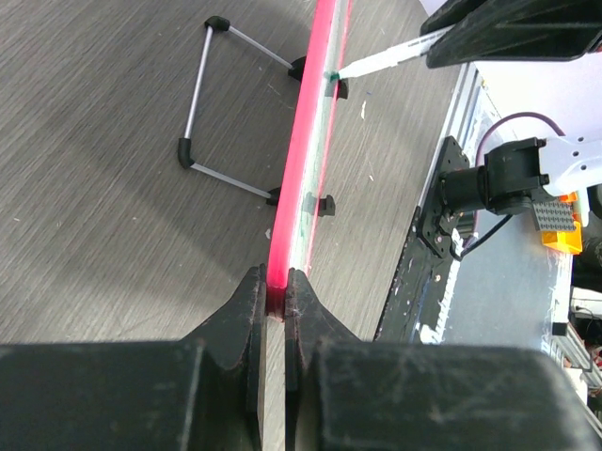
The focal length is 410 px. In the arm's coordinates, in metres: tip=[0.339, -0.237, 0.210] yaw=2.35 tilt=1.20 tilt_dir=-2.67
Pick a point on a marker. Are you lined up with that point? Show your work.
Marker: pixel (411, 49)
Where the gripper would land, going straight down: (115, 296)
Offset right in the image ≈ 0.088 m
Offset up in the image ≈ 0.129 m
Image right, in the arm's axes = (cos(yaw), sin(yaw)) = (cos(2.35), sin(2.35)) = (-0.703, 0.711)
Image up, in the arm's axes = (-sin(yaw), cos(yaw)) = (-0.711, -0.703)
Move = offset right * image right + offset up * image up = 0.088 * (-0.703, 0.711) + 0.129 * (-0.711, -0.703) = (-0.154, -0.028) m
Target = tip + move = (0.339, -0.237) + (-0.154, -0.028) = (0.185, -0.265) m
Length of the move = sqrt((-0.154)^2 + (-0.028)^2) = 0.157 m
Lined up (within 0.02 m)? 0.157 >= 0.02, so no
